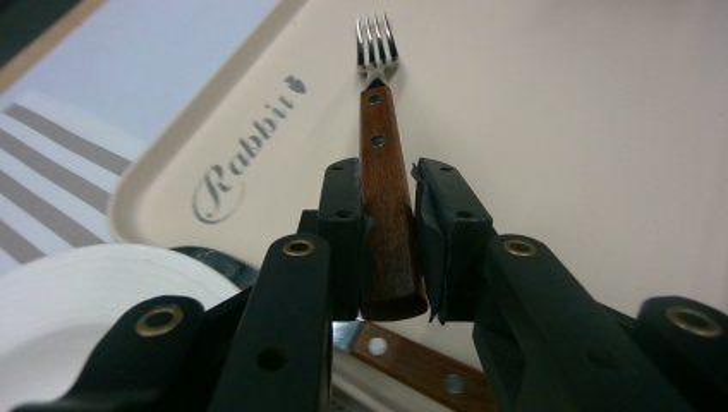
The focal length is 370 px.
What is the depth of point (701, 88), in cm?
16.0
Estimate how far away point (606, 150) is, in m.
0.156
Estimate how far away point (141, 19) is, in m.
0.316
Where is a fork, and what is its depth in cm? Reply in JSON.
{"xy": [392, 294], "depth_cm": 8.8}
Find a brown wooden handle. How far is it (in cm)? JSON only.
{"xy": [431, 373], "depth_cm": 12.1}
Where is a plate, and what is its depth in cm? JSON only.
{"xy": [67, 294], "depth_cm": 14.9}
